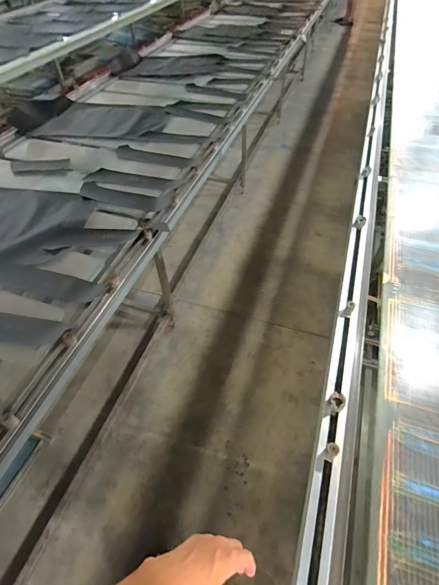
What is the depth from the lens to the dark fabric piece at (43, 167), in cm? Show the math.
Edges: (10, 168), (69, 166)
True size across the view ≈ 27.1 cm
Size in the image = sqrt((69 - 10)^2 + (168 - 166)^2) = 59 px
Focal length ≈ 330 px
Distance = focal length * true size / size in the image = 330 * 27.1 / 59 = 151.6 cm
